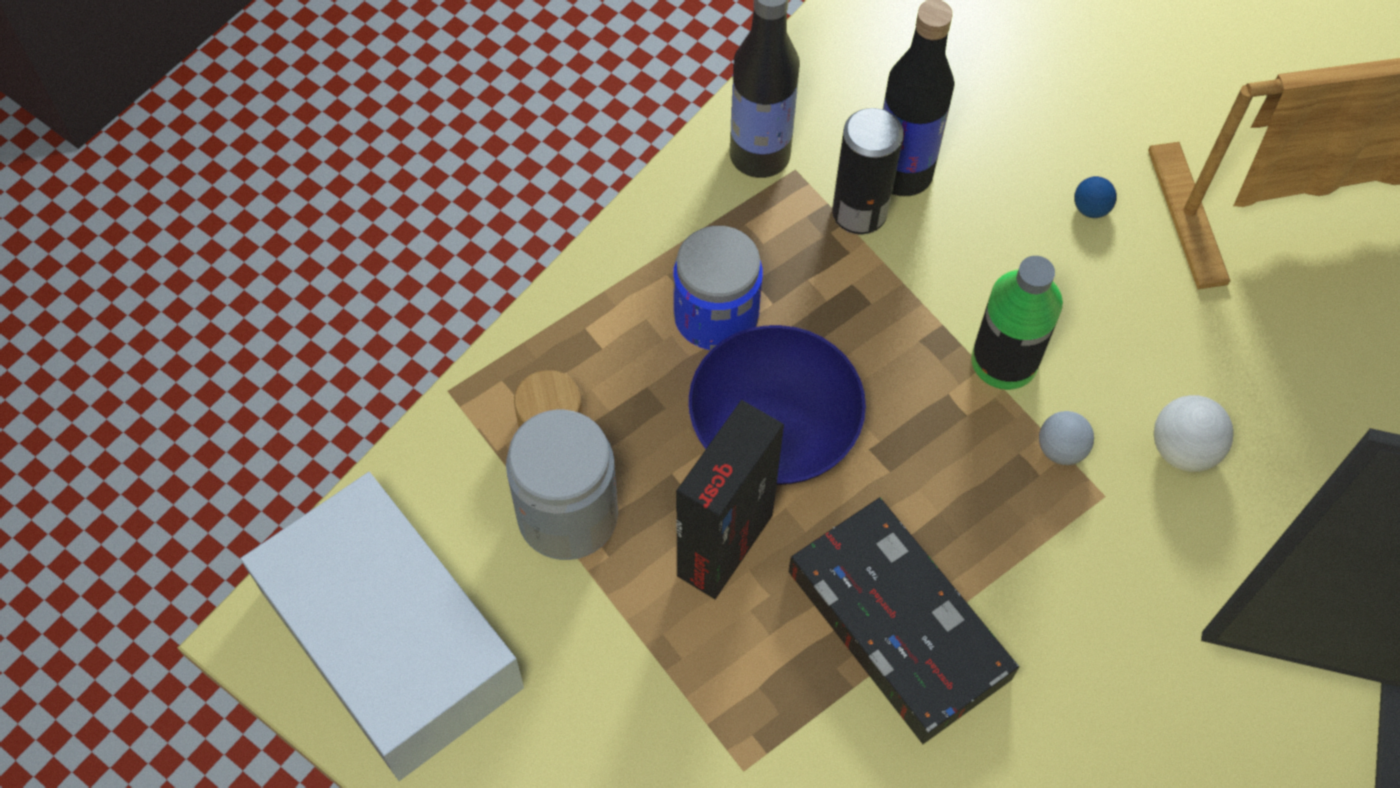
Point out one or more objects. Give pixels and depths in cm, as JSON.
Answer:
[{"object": "ball", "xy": [1066, 438], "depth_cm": 144.0}]

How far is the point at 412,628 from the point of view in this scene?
1321 millimetres

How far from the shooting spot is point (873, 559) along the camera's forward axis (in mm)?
1395

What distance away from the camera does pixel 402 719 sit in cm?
128.7

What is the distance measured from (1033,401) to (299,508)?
107.5 centimetres

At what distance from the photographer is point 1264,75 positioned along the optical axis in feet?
5.51

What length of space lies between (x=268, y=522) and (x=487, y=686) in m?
0.95

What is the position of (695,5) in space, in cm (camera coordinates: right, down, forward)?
(-0.7, -59.7, 257.8)

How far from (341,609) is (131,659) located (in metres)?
0.89

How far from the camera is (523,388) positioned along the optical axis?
4.761 feet

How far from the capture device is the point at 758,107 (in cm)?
151.7

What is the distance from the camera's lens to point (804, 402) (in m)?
1.50

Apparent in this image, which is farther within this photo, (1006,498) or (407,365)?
(407,365)

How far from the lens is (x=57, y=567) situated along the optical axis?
7.035 ft

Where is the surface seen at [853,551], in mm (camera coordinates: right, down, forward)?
(128, 131, 1398)

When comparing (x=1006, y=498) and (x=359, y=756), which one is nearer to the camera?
(x=359, y=756)

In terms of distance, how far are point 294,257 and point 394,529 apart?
1.10 meters

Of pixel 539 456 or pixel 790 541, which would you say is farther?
pixel 790 541
